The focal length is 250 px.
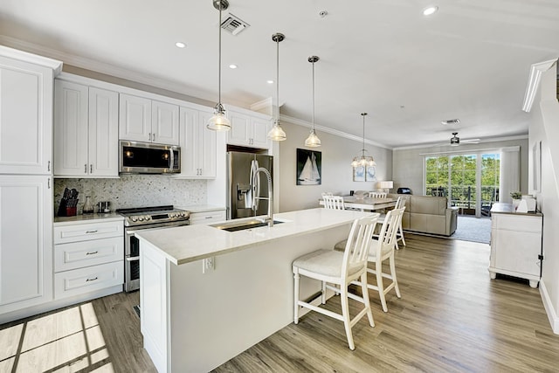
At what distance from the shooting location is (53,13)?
2113 millimetres

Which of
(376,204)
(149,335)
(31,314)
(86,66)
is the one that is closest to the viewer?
(149,335)

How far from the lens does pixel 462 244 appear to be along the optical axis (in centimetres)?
498

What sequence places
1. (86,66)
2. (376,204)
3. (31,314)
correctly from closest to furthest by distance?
(31,314), (86,66), (376,204)

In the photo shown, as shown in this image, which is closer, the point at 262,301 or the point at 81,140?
the point at 262,301

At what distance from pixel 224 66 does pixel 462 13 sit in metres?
2.38

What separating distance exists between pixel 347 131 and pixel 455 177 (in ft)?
16.2

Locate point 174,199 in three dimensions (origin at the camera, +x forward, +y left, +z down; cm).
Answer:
(376, 158, 20)

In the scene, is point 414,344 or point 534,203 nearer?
point 414,344

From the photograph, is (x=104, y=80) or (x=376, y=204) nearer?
(x=104, y=80)

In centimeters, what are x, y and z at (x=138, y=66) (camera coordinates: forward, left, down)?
(307, 173, -147)

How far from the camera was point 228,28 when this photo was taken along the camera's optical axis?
228 cm

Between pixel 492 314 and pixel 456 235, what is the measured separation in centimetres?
388

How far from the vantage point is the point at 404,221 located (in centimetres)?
593

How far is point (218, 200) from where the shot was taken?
151 inches

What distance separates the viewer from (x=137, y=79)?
131 inches

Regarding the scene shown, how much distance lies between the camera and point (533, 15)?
2021mm

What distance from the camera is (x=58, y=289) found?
246 cm

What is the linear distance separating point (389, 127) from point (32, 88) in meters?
6.46

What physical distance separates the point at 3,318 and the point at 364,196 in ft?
21.4

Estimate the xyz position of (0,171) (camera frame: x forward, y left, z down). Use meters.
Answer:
(2.14, 2.39, -0.13)

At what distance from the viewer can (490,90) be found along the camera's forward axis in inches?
146

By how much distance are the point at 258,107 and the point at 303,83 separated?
1.20m
